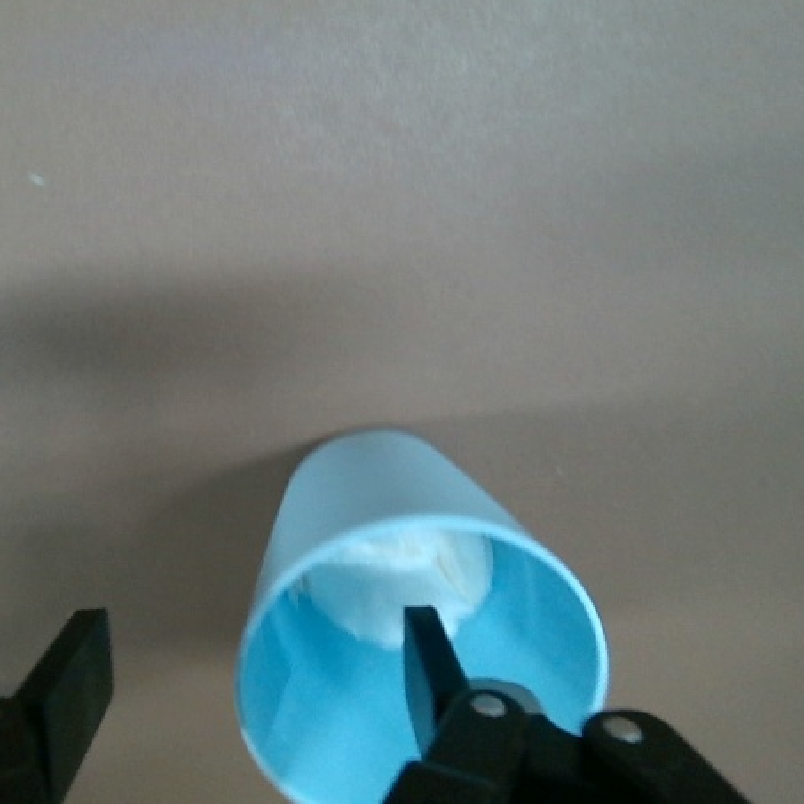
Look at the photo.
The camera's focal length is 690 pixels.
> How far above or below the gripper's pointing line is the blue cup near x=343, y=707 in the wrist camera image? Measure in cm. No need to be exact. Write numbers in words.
three centimetres down
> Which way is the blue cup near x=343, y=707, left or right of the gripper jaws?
right
